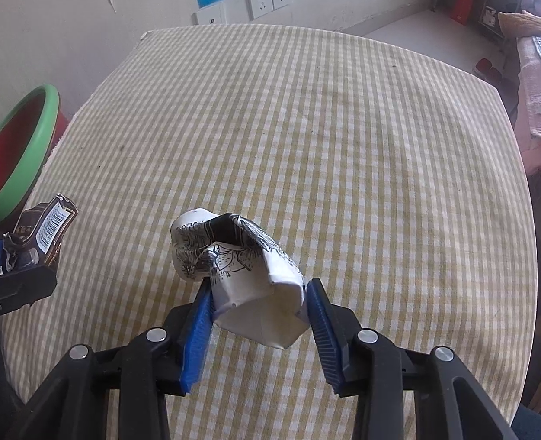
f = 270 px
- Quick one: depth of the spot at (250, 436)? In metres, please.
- 0.126 m
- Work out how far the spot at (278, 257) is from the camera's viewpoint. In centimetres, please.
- 10.1 cm
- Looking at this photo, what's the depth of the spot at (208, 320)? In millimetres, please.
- 97 mm
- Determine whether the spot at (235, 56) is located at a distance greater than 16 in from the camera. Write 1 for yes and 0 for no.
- 0
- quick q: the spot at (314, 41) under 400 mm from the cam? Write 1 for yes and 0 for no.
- 1
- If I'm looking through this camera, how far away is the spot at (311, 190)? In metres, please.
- 0.192 m
